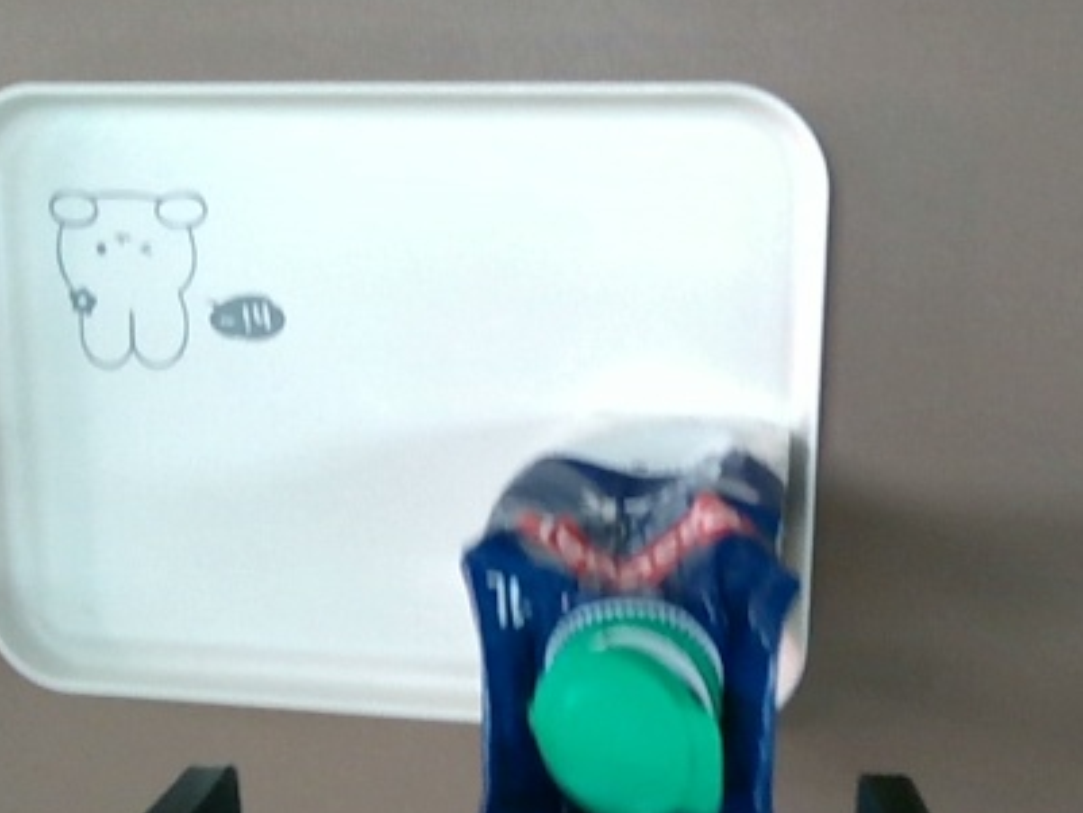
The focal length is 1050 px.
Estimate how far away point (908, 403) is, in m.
0.353
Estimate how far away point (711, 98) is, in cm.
34.2
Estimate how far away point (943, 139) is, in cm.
34.0
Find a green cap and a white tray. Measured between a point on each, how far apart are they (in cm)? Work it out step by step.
Green cap: at (630, 687), depth ≈ 19.0 cm
White tray: at (252, 417), depth ≈ 37.3 cm
Offset in the image plane ≈ 14.4 cm
Depth offset = 37.3 - 19.0 = 18.3 cm
Total distance = √(offset in the image plane² + depth offset²) = √(14.4² + 18.3²) = 23.3 cm
